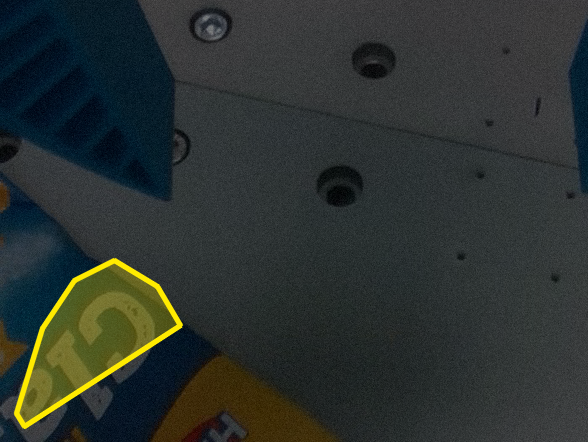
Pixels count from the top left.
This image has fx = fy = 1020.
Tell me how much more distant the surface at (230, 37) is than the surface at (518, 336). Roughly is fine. roughly 76 millimetres
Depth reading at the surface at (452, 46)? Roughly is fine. roughly 429 millimetres
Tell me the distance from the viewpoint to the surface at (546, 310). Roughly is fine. roughly 368 millimetres
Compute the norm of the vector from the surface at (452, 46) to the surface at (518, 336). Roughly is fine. roughly 134 millimetres
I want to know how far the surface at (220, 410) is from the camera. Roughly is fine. roughly 330 millimetres
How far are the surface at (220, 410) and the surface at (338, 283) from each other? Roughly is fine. roughly 75 millimetres
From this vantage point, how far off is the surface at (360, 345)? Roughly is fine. roughly 367 millimetres
